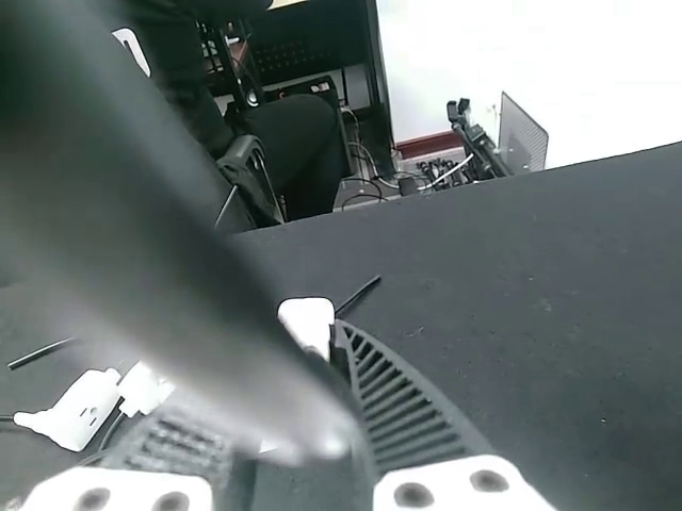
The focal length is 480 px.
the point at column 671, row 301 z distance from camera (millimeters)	268
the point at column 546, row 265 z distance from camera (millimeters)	305
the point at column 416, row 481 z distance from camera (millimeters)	75
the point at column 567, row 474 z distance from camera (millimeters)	223
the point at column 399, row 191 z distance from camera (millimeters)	877
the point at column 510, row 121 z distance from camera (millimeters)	734
